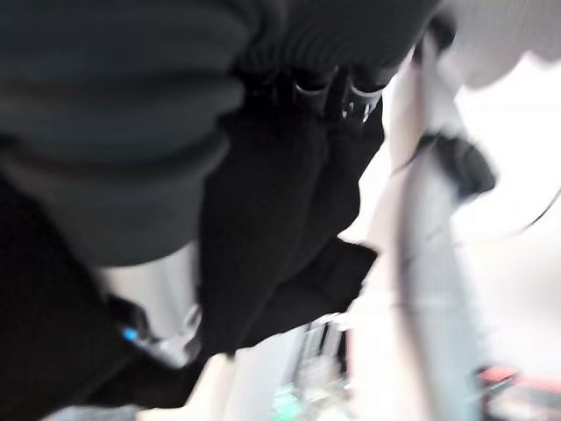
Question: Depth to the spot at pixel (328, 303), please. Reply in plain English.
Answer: From the viewpoint of this photo, the spot at pixel (328, 303) is 6.5 in away.

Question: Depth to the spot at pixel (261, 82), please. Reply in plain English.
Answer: From the viewpoint of this photo, the spot at pixel (261, 82) is 3.5 in away.

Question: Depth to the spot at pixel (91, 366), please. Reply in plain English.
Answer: From the viewpoint of this photo, the spot at pixel (91, 366) is 2.8 in away.

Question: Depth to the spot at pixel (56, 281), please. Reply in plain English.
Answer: From the viewpoint of this photo, the spot at pixel (56, 281) is 2.5 in away.

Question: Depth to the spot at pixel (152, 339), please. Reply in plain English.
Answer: From the viewpoint of this photo, the spot at pixel (152, 339) is 3.1 in away.

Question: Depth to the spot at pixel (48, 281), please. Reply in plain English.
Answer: From the viewpoint of this photo, the spot at pixel (48, 281) is 2.5 in away.

